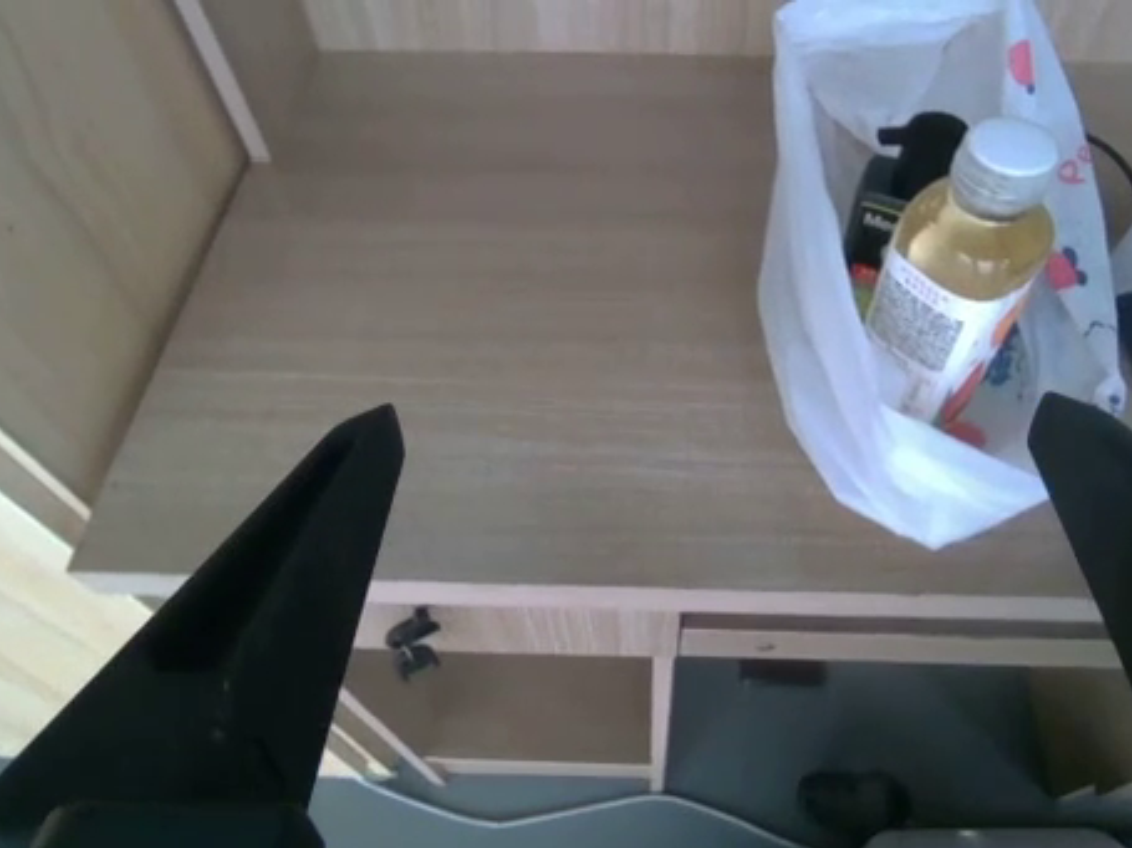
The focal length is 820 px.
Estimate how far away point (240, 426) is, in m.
0.465
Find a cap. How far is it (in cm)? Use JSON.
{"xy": [1003, 162], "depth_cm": 32.2}
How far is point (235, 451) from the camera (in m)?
0.456
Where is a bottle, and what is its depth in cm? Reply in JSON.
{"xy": [971, 239], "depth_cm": 34.5}
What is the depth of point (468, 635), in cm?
51.1
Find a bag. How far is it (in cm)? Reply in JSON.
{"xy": [881, 60], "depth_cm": 51.4}
